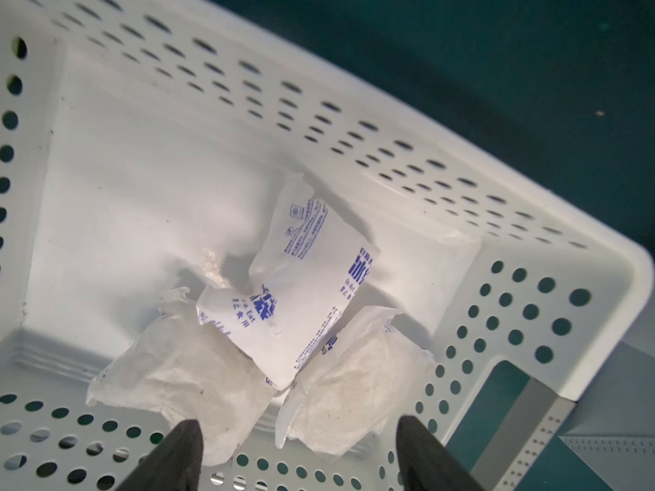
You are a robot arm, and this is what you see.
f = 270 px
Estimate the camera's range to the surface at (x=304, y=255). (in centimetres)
Its depth is about 14.8 centimetres.

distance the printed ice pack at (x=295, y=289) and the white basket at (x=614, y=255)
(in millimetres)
The distance is about 135 millimetres.

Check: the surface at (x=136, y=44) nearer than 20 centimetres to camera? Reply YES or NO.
YES

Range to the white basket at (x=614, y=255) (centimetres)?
The camera is 12.2 centimetres from the white basket at (x=614, y=255).

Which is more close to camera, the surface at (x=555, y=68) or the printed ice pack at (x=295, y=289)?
That's the printed ice pack at (x=295, y=289).

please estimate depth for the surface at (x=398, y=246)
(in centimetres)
The camera is 19.0 centimetres from the surface at (x=398, y=246).

